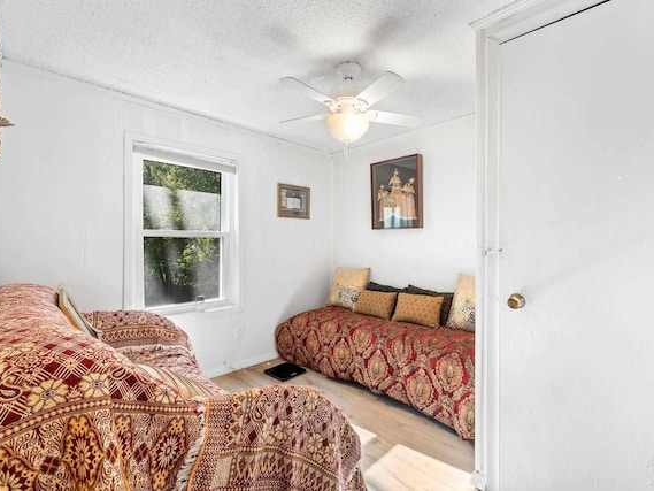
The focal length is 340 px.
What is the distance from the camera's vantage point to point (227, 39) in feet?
6.16

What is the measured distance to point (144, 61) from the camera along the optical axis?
2.13 metres

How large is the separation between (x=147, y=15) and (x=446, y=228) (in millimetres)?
2613

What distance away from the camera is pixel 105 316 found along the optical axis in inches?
85.7

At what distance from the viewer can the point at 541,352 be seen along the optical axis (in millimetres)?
1419

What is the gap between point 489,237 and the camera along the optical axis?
159 centimetres

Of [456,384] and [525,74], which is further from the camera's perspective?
[456,384]

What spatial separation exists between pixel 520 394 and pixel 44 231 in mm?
2892

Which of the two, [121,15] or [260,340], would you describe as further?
[260,340]

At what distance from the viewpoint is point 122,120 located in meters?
2.61

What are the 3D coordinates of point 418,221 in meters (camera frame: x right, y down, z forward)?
(0.90, -0.23, 3.30)

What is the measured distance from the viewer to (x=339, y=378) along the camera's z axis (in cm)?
302

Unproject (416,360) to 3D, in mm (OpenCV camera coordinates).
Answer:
(645, 823, 2431)

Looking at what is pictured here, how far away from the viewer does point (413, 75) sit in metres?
2.23

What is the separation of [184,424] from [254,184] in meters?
2.79

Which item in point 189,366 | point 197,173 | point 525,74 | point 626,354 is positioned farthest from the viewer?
point 197,173

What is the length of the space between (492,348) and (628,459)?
0.58m

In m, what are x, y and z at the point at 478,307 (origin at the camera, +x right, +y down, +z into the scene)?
(0.74, 0.30, 1.63)

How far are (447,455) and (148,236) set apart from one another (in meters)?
2.62

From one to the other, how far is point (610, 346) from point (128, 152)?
10.1 ft

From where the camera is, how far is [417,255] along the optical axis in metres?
3.35

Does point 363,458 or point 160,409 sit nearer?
point 160,409

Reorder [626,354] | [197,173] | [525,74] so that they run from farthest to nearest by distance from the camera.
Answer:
[197,173] → [525,74] → [626,354]
